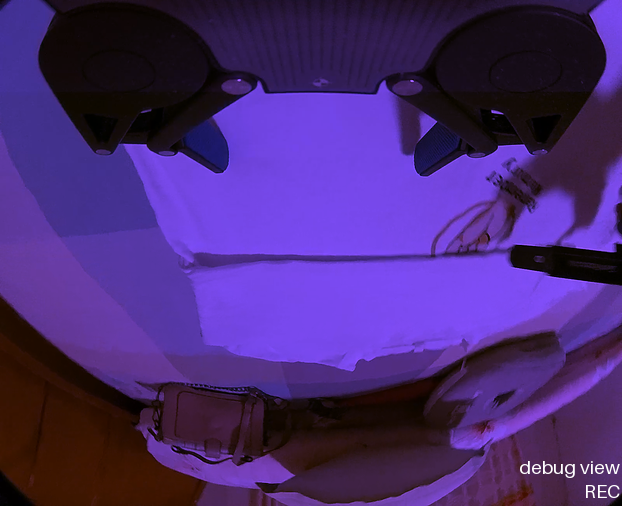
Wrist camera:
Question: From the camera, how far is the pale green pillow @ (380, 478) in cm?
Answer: Around 39.3 cm.

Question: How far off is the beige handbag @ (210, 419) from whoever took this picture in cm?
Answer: 44.0 cm, roughly.

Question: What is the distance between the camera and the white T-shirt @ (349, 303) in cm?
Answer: The depth is 25.5 cm.

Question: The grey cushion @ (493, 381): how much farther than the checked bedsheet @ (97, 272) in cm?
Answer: Depth difference is 20.2 cm.

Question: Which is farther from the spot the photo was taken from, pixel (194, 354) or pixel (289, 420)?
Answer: Pixel (289, 420).

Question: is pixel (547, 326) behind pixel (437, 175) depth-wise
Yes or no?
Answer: Yes.

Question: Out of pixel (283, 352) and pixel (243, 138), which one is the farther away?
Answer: I think pixel (283, 352).

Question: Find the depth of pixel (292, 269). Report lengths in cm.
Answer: It's about 21.3 cm away.

